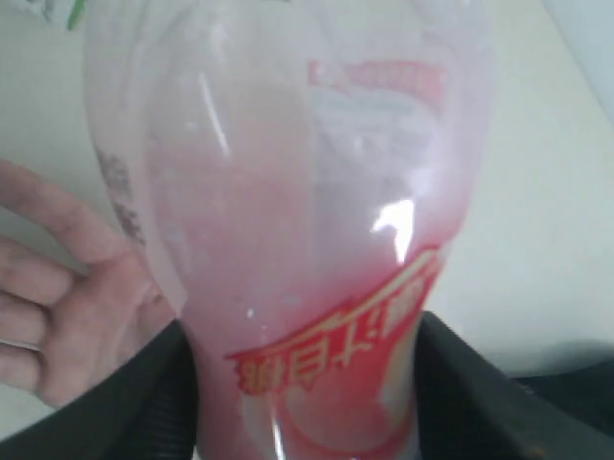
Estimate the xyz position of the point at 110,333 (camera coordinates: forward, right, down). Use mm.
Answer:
(218, -88, 46)

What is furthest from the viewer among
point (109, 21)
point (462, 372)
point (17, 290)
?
point (109, 21)

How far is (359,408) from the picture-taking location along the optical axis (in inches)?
3.06

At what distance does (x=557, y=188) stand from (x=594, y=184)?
0.179 ft

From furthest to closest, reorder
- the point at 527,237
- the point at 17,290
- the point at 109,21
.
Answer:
the point at 527,237, the point at 109,21, the point at 17,290

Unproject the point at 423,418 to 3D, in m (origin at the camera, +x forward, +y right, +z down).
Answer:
(0.096, 0.023, 0.037)

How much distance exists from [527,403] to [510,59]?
15.04 inches

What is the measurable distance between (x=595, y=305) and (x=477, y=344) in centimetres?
17.0

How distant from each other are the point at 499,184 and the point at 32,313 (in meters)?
0.360

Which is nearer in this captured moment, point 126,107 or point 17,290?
point 17,290

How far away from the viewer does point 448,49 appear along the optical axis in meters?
0.358

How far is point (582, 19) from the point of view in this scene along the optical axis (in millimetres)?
381

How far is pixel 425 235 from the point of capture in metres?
0.378

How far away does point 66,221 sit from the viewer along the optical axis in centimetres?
20.7

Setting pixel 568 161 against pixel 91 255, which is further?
pixel 568 161

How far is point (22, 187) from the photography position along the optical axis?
7.79 inches

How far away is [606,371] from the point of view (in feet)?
1.725

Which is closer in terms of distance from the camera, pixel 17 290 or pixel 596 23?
pixel 17 290

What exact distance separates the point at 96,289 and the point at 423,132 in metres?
0.241

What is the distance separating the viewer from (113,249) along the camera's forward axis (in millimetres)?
220

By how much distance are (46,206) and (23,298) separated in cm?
4.1

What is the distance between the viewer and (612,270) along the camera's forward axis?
51.9cm

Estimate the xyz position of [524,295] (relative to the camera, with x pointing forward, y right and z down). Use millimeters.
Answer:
(459, 205, 62)
